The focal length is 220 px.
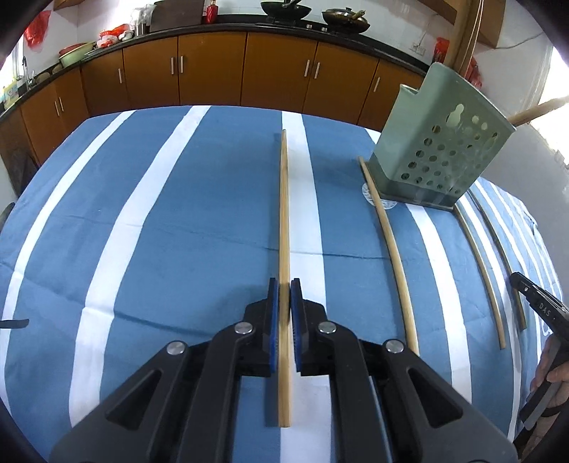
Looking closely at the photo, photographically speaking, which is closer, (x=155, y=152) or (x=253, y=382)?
(x=253, y=382)

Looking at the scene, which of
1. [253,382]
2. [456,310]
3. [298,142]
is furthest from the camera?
[298,142]

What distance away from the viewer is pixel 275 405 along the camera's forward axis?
0.295 ft

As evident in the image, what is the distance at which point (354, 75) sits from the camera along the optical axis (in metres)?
1.004

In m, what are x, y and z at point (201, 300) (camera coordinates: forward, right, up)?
(0.119, -0.049, -0.040)

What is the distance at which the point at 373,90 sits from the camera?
1.075 meters

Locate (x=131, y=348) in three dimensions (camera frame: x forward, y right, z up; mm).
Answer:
(90, -89, -67)

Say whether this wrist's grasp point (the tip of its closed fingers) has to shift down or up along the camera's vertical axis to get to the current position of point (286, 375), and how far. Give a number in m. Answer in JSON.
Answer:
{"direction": "down", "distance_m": 0.042}

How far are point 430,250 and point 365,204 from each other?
0.078 m

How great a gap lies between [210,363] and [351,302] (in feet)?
0.338

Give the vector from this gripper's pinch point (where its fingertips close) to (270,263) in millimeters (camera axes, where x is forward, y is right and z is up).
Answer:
(11, -9, 15)

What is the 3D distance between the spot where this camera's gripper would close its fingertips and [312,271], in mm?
24

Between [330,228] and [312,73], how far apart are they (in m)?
1.242

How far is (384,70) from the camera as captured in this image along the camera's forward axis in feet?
3.135

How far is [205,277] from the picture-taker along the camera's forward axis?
0.418ft

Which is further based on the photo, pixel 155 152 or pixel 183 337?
pixel 155 152

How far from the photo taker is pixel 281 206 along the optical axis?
17.0 cm

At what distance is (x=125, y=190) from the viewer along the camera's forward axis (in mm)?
157

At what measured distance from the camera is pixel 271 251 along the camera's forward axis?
0.147m

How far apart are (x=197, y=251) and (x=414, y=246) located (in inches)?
7.06

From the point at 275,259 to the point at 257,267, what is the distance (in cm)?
1.4

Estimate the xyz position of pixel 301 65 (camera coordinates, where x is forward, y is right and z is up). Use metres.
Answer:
(0.961, 0.097, 0.937)

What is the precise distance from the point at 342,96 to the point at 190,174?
1.312 metres

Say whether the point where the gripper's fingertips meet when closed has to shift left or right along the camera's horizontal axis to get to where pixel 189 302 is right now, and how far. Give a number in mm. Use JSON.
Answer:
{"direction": "left", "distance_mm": 56}

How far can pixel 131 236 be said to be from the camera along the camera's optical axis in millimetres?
133

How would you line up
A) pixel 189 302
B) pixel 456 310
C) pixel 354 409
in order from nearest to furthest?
pixel 354 409 < pixel 189 302 < pixel 456 310

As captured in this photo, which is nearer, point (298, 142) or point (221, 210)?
point (221, 210)
